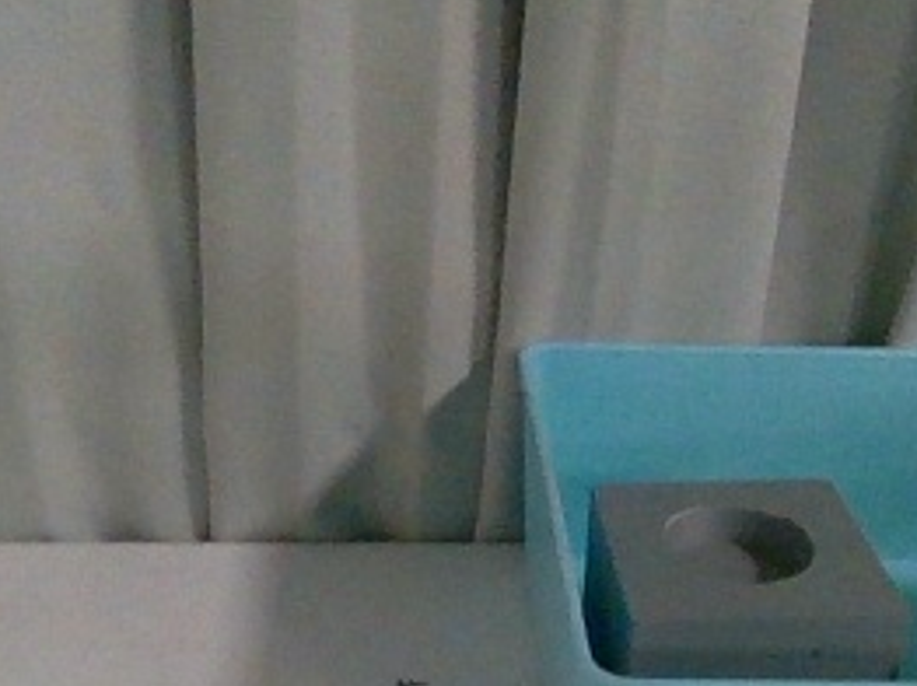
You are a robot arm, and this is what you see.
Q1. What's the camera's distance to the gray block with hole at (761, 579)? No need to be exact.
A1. 473 mm

